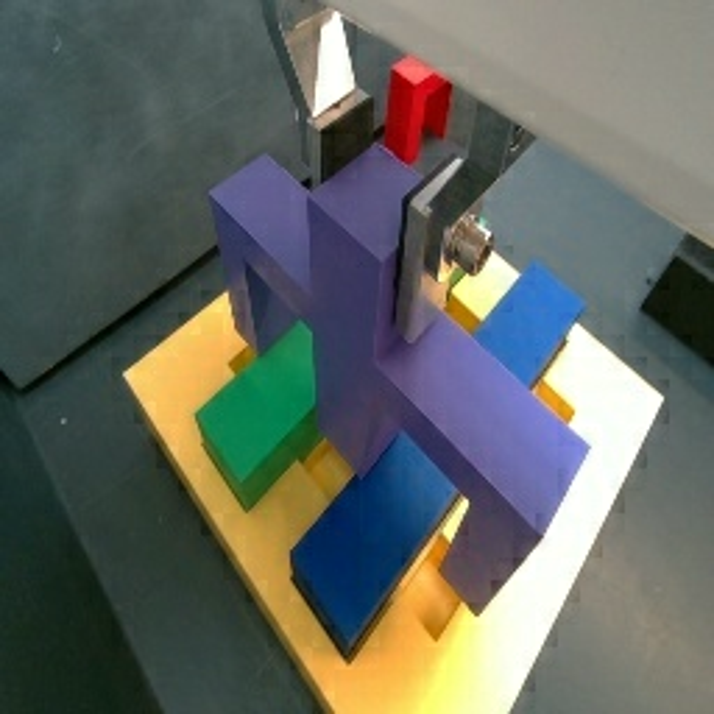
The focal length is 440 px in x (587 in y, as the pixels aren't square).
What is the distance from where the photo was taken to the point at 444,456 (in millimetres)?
139

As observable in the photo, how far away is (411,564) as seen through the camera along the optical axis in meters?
0.202

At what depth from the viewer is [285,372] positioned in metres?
0.223

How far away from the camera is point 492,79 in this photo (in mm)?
68

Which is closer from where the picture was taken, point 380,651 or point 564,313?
point 380,651

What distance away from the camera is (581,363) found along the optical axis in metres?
0.273

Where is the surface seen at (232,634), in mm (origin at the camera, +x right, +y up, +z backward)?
(-65, -115, -243)

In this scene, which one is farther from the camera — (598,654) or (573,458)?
(598,654)

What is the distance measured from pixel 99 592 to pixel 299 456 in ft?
0.422

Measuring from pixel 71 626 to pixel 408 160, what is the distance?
0.388 m

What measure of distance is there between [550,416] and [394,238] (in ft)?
0.218

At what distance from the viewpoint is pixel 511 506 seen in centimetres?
12.5

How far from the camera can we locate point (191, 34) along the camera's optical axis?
1.130 ft

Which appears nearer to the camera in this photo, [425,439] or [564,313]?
[425,439]

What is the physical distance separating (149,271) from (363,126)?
25.9 centimetres

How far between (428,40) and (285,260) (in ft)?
0.331

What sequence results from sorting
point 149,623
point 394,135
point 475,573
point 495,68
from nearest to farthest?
point 495,68 → point 475,573 → point 149,623 → point 394,135

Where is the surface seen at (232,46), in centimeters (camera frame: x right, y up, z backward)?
(-9.7, 19.8, -36.4)

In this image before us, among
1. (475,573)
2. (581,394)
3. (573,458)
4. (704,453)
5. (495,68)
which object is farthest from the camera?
(704,453)

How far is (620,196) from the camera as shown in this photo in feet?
1.442

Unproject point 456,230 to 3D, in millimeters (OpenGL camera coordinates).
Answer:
(27, 25, -110)

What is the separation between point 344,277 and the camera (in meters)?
0.133

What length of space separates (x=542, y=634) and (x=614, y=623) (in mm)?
90
